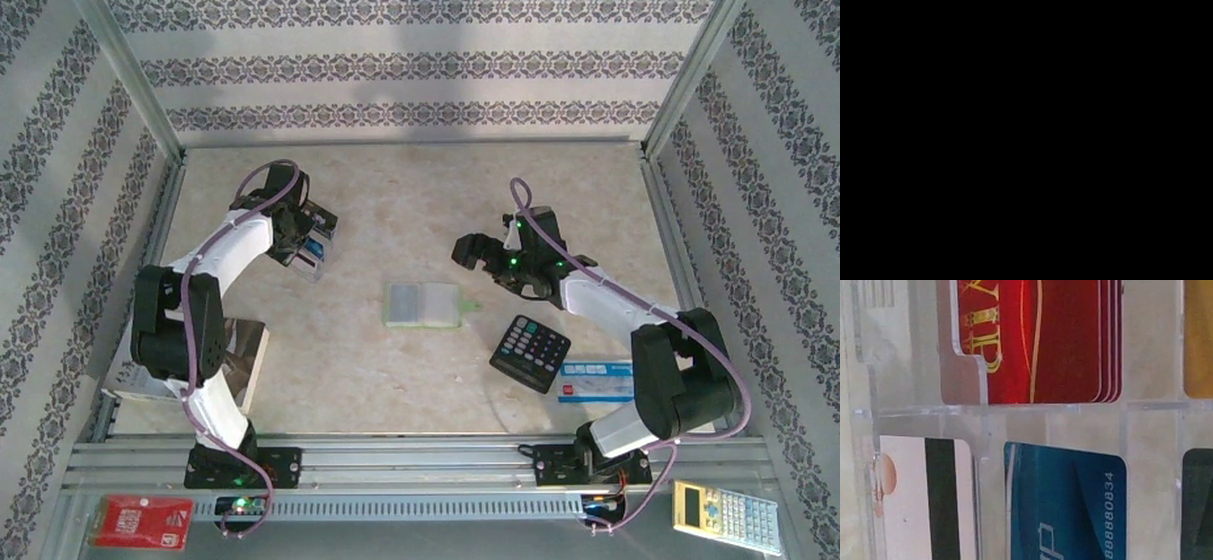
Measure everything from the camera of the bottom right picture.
1. Measured from the camera, is the blue card located at (x=1066, y=547) farther than the spot at (x=874, y=530)? Return a boolean.
False
2. The spot at (x=929, y=541) is how far from the camera?
Approximately 135 millimeters
3. What's the depth of the spot at (x=971, y=558) in this frame?
Approximately 126 millimeters
4. Could you estimate how far the spot at (x=847, y=544) is from the camera?
Approximately 155 millimeters
5. depth of the spot at (x=1121, y=515)
Approximately 106 millimeters
6. Camera distance of the spot at (x=1112, y=461)?
Approximately 107 millimeters
